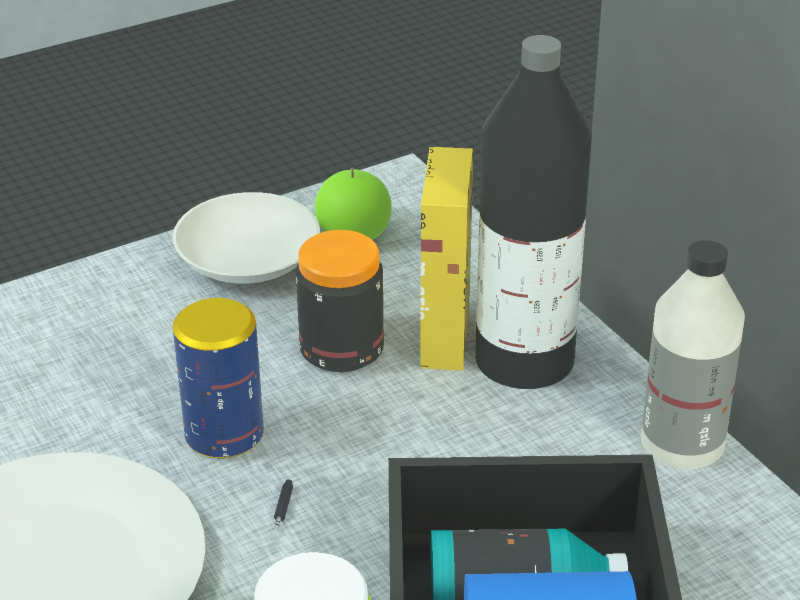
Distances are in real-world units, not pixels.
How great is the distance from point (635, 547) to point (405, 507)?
18.0 centimetres

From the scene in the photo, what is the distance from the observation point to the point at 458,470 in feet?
4.045

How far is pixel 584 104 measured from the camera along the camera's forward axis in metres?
3.240

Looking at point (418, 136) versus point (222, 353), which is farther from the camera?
point (418, 136)

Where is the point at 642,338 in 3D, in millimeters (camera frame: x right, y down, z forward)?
(283, 45, 1908)

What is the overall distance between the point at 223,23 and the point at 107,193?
2.234ft

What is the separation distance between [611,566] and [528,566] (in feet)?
0.211

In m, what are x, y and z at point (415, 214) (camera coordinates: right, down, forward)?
(0.015, -0.085, 1.632)

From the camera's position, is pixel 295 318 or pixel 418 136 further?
pixel 418 136

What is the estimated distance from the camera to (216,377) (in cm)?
129.0

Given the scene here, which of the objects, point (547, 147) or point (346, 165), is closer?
point (547, 147)

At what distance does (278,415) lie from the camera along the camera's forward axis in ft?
4.561

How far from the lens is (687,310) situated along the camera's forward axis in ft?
4.117

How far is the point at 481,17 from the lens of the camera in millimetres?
3538

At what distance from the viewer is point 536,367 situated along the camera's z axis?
1.402 metres

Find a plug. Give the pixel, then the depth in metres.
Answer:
[283, 503], 1.293 metres

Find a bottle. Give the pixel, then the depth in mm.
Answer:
[509, 556], 1164 mm

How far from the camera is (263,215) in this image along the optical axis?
1606 millimetres

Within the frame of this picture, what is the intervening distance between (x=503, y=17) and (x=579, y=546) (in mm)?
2490
